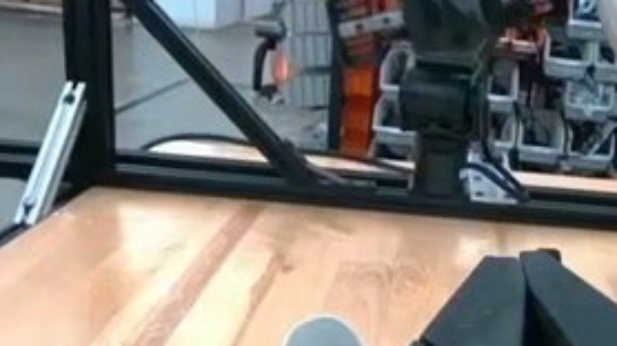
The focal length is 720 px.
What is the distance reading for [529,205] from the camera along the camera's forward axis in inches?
27.87

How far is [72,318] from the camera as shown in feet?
1.74

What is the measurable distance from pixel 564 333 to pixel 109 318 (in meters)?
0.49

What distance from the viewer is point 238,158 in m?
0.82

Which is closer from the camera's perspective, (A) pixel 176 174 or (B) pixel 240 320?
(B) pixel 240 320

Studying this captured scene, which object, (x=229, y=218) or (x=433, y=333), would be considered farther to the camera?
(x=229, y=218)

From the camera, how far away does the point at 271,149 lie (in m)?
0.75

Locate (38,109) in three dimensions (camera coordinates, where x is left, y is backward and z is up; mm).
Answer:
(1219, -3618, 297)

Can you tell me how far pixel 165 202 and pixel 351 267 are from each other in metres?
0.22

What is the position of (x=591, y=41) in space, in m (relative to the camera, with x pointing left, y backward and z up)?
(-0.875, -2.100, 0.409)

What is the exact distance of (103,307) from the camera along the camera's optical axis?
543 mm

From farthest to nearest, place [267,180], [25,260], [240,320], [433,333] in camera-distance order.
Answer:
[267,180] > [25,260] > [240,320] > [433,333]

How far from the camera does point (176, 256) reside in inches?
24.60

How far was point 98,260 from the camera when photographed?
24.17 inches

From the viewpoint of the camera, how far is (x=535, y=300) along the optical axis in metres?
0.08

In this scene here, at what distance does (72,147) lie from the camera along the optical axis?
30.29 inches

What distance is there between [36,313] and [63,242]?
0.395ft

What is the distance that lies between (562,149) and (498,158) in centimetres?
155.6

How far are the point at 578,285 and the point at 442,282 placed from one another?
508 millimetres

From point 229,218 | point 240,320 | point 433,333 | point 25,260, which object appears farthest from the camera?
point 229,218

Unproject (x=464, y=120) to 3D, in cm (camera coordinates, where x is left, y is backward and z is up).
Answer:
(-15.6, -69.8, 5.2)

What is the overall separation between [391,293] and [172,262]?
18.0 cm
